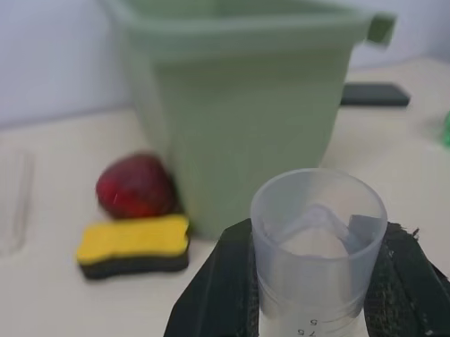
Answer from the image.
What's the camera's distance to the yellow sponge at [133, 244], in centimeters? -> roughly 23.1 centimeters
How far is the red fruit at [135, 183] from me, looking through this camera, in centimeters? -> roughly 24.6 centimeters
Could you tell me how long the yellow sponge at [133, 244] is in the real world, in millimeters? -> roughly 71 millimeters
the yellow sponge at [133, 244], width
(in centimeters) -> roughly 3.7 centimeters
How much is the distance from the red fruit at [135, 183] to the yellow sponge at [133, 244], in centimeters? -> roughly 4.4 centimeters
